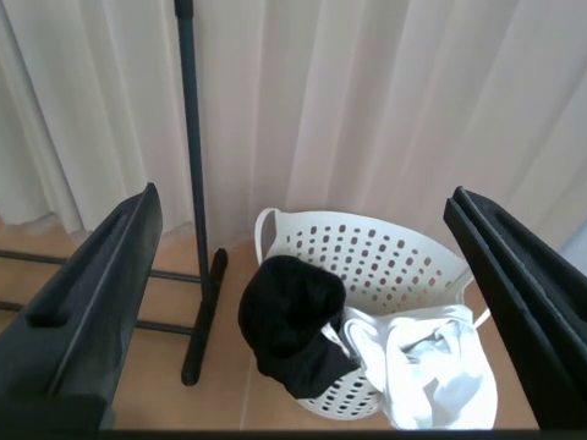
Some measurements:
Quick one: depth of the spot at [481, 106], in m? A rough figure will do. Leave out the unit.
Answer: 0.89
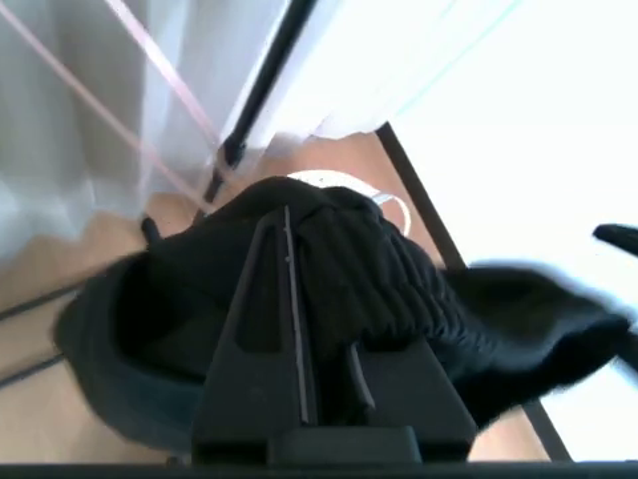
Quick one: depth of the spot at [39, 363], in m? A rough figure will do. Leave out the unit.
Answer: 1.06
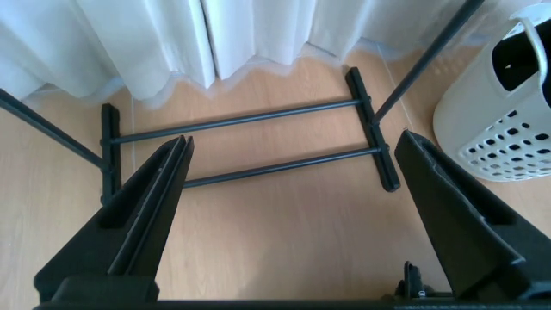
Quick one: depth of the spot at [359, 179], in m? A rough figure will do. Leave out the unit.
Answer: 0.80
